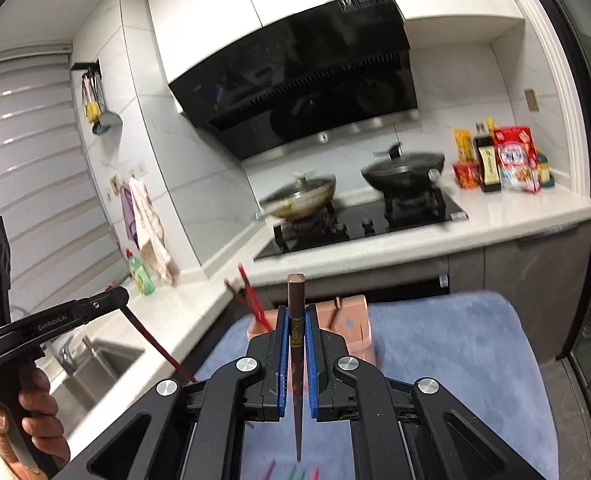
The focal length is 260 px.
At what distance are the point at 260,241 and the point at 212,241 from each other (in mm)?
233

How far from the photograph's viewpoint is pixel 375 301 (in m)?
0.759

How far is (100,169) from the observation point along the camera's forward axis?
88.4 cm

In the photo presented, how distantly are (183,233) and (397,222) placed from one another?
73.9cm

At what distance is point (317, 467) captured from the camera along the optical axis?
0.255m

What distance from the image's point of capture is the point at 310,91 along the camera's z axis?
3.022 ft

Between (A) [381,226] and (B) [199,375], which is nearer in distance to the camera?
(B) [199,375]

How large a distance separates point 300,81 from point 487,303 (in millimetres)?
926

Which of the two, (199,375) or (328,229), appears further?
(328,229)

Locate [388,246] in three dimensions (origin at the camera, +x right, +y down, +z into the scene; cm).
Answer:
(25.8, 1.7, 68.7)

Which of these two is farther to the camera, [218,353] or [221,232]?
[221,232]

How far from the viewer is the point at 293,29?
0.641m

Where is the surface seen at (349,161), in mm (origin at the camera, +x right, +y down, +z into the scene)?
(252, -376, 1169)

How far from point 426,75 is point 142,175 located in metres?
1.270

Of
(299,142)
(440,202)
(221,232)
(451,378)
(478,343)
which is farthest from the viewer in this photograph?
(299,142)

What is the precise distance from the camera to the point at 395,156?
81.5cm

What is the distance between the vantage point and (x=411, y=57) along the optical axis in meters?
0.873

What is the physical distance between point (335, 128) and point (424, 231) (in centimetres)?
62.6

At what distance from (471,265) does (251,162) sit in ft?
3.502

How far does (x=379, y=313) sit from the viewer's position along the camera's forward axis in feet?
1.761

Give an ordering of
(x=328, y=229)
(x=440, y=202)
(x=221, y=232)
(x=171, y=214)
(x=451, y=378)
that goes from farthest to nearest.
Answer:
(x=221, y=232), (x=328, y=229), (x=171, y=214), (x=440, y=202), (x=451, y=378)

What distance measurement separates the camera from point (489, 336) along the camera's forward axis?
34.6cm

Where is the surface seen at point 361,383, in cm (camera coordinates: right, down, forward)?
(1.9, 4.1, 6.4)
